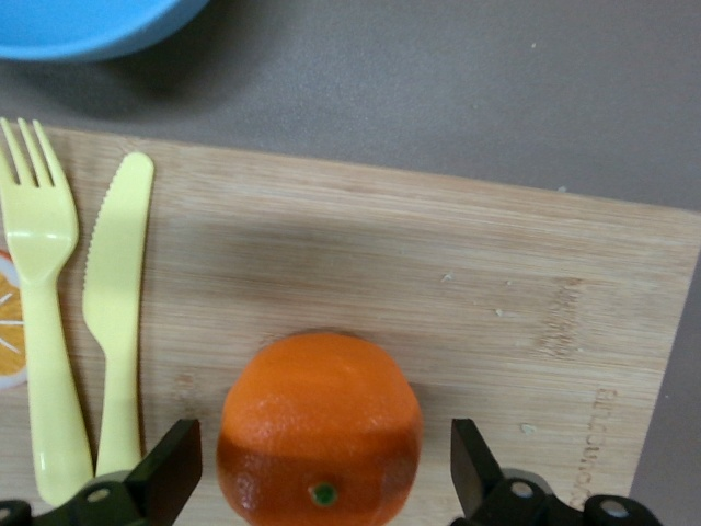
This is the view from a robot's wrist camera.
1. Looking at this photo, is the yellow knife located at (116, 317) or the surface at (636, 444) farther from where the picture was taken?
the surface at (636, 444)
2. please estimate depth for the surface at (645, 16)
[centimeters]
17.4 centimeters
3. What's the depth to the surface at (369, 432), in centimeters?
13.1 centimeters
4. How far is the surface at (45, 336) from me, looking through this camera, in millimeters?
165 millimeters
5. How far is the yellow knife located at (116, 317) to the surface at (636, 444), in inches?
9.5 inches
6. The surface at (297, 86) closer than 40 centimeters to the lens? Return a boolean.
true
